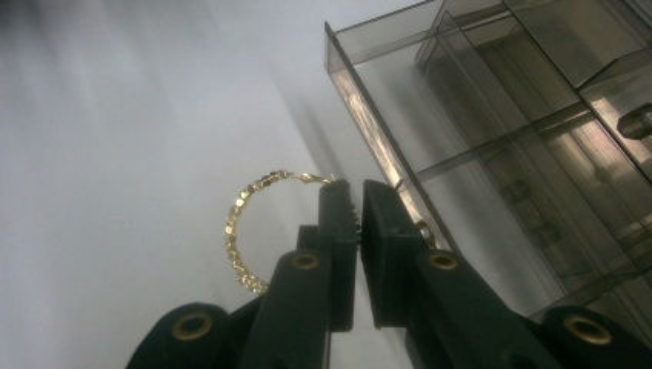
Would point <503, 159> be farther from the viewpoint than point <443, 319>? Yes.
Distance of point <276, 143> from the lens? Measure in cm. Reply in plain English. Roughly 19.2 cm from the viewpoint.
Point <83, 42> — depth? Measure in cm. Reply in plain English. 20.5 cm from the camera.
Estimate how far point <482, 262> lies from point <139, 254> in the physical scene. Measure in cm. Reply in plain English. I get 17.6 cm.
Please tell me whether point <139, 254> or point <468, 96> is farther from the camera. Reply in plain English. That's point <468, 96>.
